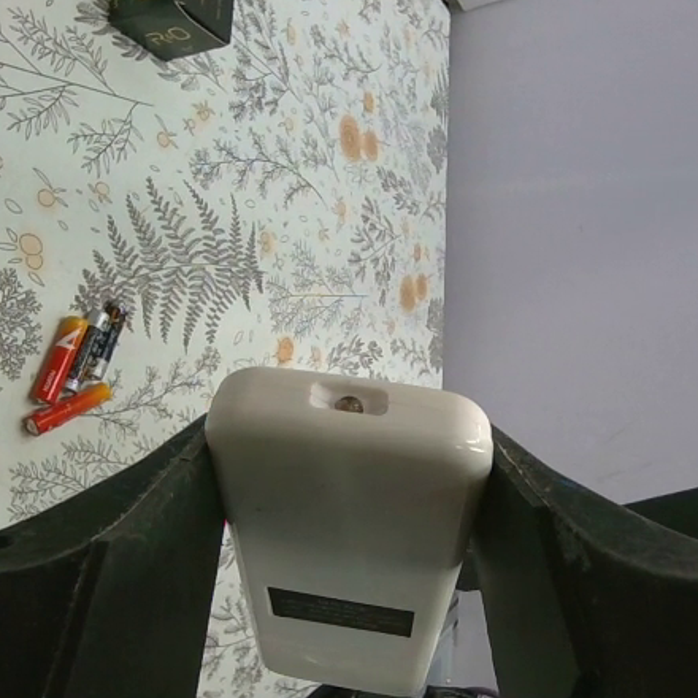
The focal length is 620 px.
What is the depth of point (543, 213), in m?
0.76
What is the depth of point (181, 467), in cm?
10.6
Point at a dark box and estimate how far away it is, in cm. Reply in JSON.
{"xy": [173, 5], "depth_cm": 29.8}
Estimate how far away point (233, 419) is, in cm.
11.5
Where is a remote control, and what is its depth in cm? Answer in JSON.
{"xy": [343, 494], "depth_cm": 12.1}
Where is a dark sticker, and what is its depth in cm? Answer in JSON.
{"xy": [341, 611], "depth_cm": 15.4}
